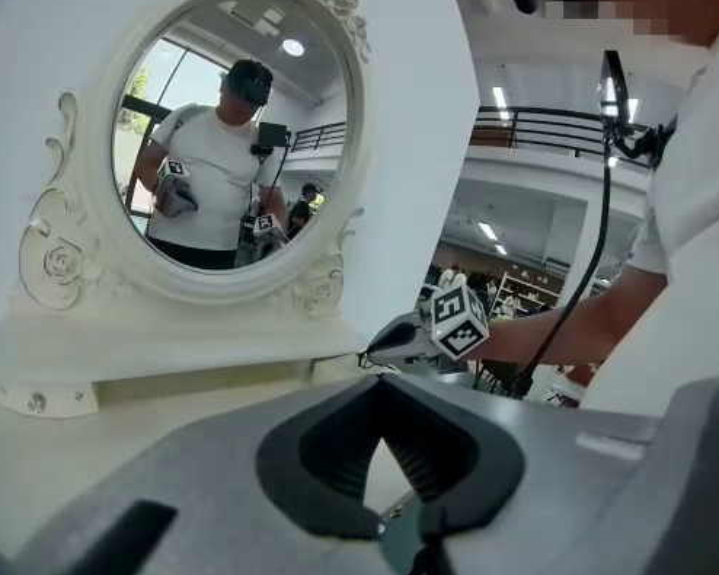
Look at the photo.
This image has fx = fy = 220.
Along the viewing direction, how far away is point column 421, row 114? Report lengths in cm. 58.8
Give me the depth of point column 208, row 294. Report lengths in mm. 365
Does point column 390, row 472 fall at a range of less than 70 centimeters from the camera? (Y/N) Y
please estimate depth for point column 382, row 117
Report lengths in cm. 48.2
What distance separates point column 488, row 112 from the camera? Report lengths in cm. 265.2
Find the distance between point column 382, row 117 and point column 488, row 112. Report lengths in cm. 385.1
